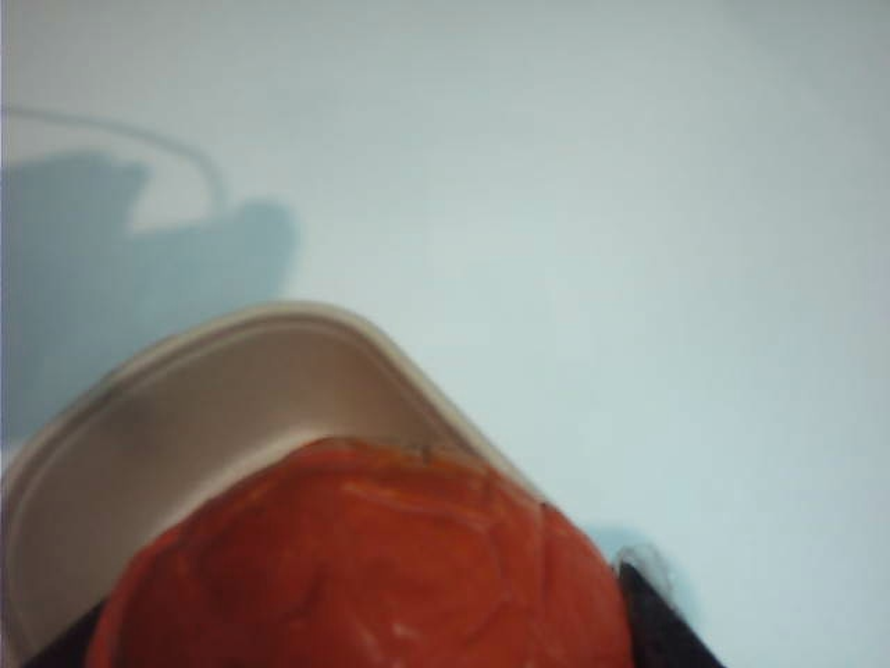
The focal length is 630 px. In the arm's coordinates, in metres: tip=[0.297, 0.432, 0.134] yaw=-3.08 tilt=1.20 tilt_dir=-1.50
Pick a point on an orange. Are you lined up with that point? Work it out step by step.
Orange: at (360, 571)
Where the gripper would land if lowered vertically: (393, 578)
Gap right in the image: about 0.000 m
Gap up in the image: about -0.008 m
Image right, in the arm's axes = (cos(yaw), sin(yaw)) = (cos(-3.08), sin(-3.08)) = (-0.998, -0.062)
Image up, in the arm's axes = (-sin(yaw), cos(yaw)) = (0.062, -0.998)
Move = gap right * image right + gap up * image up = 0.000 * (-0.998, -0.062) + (-0.008) * (0.062, -0.998) = (0.000, 0.008) m
New position = tip + move = (0.297, 0.432) + (0.000, 0.008) = (0.297, 0.440) m
Distance to move = sqrt(0.000^2 + 0.008^2) = 0.008 m
Lined up (within 0.02 m)? 0.008 < 0.02, so yes
